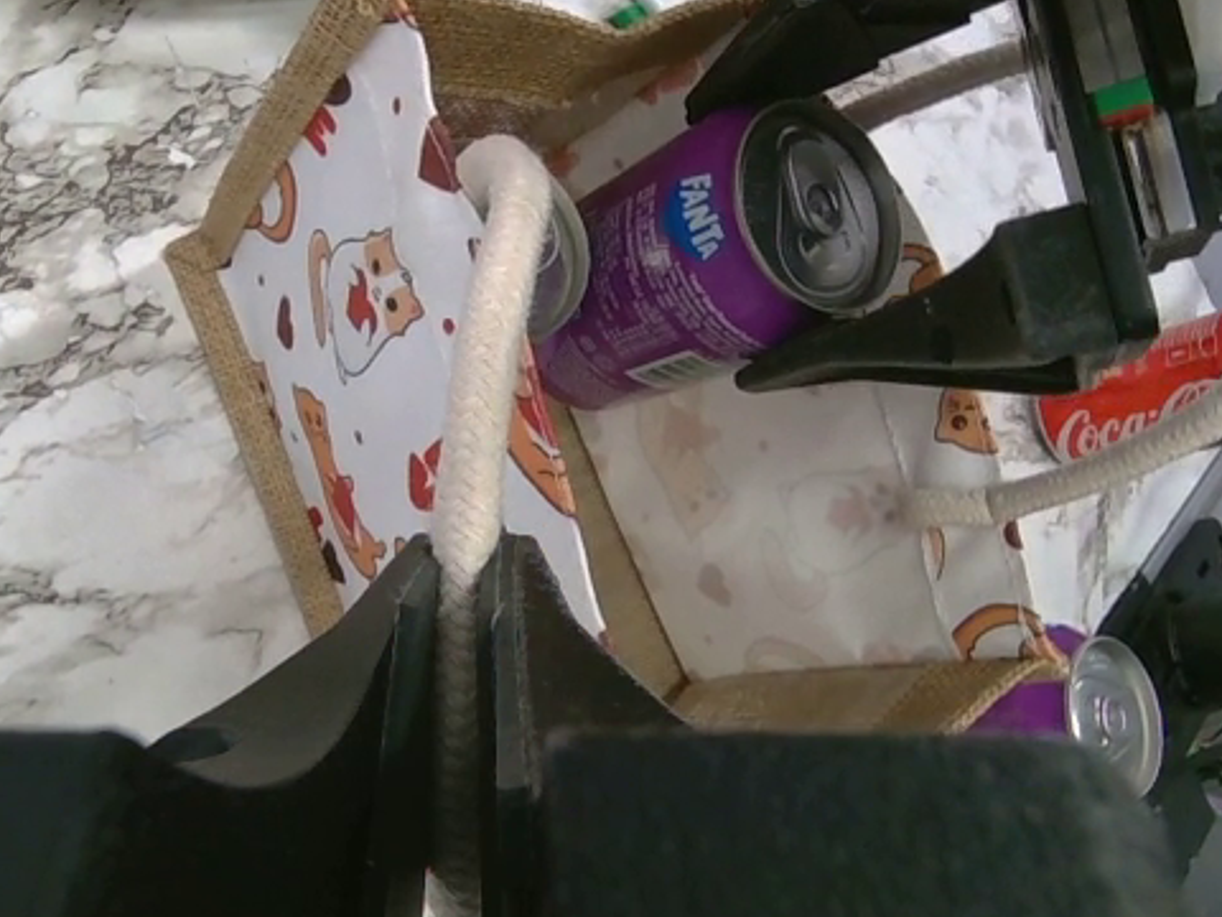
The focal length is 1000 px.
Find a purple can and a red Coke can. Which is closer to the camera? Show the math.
Purple can: at (757, 227), depth ≈ 22.8 cm
Red Coke can: at (1187, 357), depth ≈ 48.2 cm
Comparison: 22.8 < 48.2
Closer: purple can
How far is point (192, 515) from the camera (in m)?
0.307
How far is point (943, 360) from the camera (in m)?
0.189
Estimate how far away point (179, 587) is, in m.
0.301
